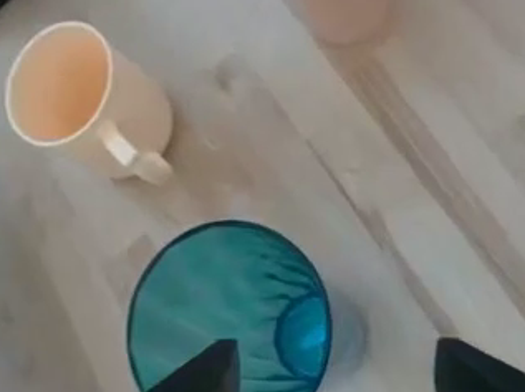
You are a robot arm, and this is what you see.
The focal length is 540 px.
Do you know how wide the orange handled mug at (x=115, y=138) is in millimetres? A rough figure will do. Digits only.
73
